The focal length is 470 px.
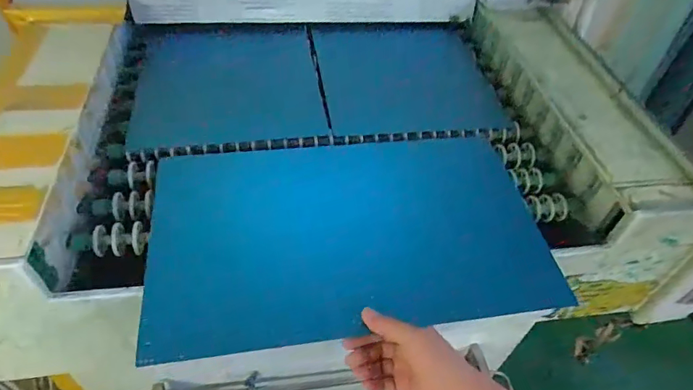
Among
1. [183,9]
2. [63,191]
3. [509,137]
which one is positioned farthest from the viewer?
[183,9]

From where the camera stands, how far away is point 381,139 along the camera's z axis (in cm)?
76.8

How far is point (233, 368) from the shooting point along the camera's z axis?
0.779 metres

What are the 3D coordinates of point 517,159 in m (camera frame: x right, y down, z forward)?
(0.278, -0.057, 0.756)

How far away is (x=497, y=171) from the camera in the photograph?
728 millimetres

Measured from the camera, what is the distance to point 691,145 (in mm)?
1116

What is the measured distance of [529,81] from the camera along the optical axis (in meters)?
0.844

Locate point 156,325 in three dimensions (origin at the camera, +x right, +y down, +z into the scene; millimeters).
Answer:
(-210, 145, 517)

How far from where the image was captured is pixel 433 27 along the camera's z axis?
1.056 metres

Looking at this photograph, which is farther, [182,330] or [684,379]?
[684,379]

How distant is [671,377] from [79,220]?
41.03 inches

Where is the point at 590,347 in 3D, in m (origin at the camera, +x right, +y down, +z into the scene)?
(0.532, 0.333, 1.016)

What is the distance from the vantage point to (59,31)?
77.9cm

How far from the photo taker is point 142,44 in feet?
3.031

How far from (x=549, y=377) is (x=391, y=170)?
764 millimetres

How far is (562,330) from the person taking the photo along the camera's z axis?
1.067m

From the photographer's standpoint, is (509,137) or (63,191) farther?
(509,137)

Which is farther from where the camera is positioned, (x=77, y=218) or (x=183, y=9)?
(x=183, y=9)

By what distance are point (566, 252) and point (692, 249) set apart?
0.586ft

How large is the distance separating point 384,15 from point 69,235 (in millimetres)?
732

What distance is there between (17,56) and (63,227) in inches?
13.25

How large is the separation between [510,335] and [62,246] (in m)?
0.790

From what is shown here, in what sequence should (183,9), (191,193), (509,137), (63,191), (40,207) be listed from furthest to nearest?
(183,9), (509,137), (191,193), (63,191), (40,207)
